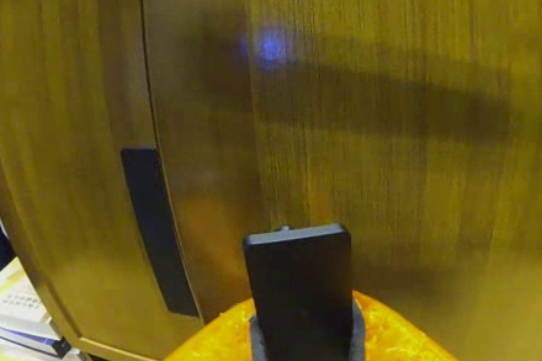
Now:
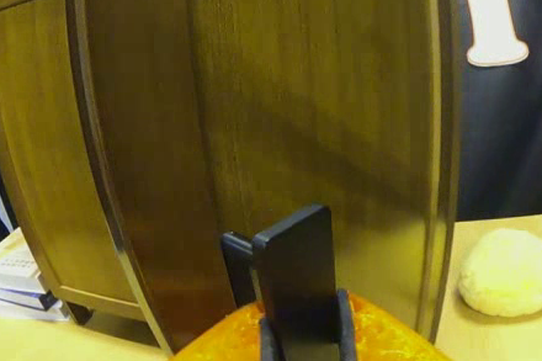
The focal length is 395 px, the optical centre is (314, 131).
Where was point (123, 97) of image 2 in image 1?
moved
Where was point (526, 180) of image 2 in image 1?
out of view
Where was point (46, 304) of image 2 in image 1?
[60, 351]
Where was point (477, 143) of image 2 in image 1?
hidden
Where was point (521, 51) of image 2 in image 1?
out of view
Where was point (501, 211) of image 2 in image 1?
out of view
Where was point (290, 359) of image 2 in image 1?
on the gripper
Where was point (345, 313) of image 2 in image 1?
on the gripper
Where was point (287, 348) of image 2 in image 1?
on the gripper
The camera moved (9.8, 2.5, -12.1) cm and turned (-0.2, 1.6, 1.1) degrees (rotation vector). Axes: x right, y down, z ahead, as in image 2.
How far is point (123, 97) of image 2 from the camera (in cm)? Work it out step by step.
Same point in image 1: it moved, so can't triangulate
Depth ≈ 12.7 cm
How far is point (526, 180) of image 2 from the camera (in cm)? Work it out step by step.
Same point in image 1: out of view, so can't triangulate
Depth ≈ 102.0 cm
